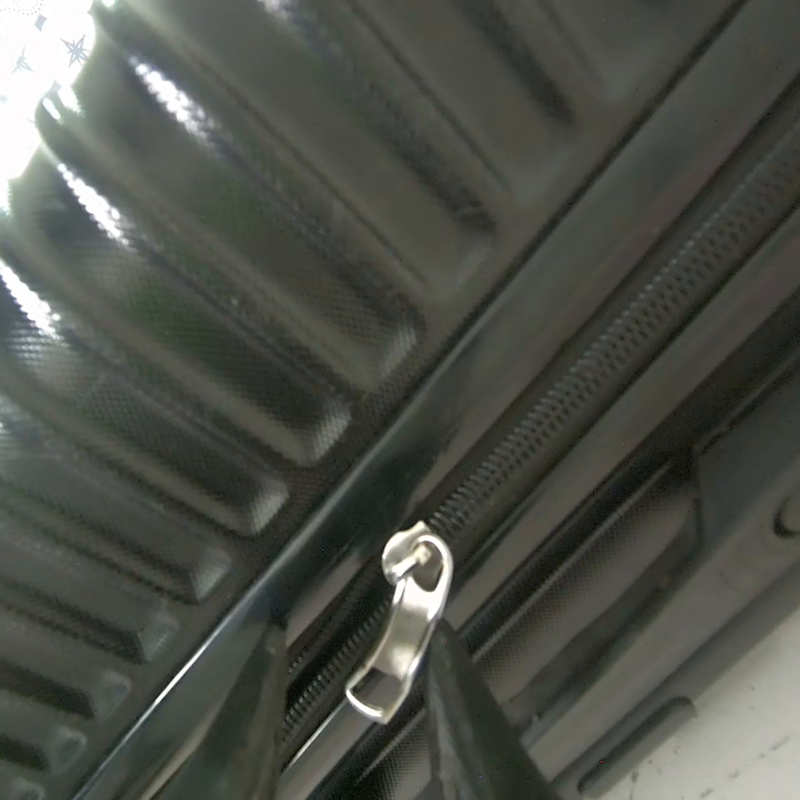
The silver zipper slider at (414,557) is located 0.9 in from the end effector's fingertips.
